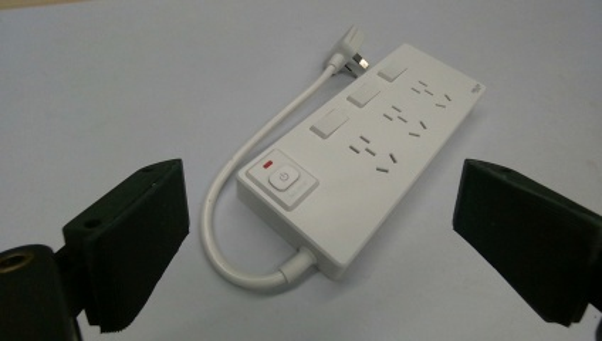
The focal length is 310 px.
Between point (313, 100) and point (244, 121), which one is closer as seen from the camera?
point (244, 121)

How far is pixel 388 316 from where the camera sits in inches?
6.91

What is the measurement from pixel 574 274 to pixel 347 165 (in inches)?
5.56

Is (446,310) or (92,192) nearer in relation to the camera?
(446,310)

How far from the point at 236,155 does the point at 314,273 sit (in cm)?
9.4

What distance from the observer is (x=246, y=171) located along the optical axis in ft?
0.628

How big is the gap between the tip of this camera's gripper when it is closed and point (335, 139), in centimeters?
10.5

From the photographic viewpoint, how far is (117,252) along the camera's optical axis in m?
0.066

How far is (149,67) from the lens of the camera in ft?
0.897

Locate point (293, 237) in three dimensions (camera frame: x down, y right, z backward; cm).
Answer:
(4.0, -0.5, -18.5)

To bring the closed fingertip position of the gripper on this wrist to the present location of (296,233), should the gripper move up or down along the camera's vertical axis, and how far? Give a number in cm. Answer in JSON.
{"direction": "down", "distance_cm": 3.4}

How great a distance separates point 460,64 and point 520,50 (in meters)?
0.092

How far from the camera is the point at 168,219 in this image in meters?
0.085

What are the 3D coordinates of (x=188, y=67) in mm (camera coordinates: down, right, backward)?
(-93, -102, -278)

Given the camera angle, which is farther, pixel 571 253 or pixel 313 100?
pixel 313 100

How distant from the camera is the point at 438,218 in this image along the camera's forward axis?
0.702 ft

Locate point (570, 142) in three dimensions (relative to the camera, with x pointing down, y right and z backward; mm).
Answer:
(-25, 237, -270)

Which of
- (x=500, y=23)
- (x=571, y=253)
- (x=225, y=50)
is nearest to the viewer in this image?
(x=571, y=253)

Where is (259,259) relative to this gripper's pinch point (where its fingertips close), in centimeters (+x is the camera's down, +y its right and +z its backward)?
(5.2, -3.5, -7.6)

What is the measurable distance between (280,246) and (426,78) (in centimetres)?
18.6

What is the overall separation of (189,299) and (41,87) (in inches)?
8.50

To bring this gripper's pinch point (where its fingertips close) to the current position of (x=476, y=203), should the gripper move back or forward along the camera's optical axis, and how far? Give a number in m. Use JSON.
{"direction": "back", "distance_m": 0.020}

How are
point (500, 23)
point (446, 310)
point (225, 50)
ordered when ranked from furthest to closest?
1. point (500, 23)
2. point (225, 50)
3. point (446, 310)

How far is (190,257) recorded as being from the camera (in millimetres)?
183

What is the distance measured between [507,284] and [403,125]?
0.405 ft

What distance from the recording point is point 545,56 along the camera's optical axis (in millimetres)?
346

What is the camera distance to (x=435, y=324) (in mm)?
175
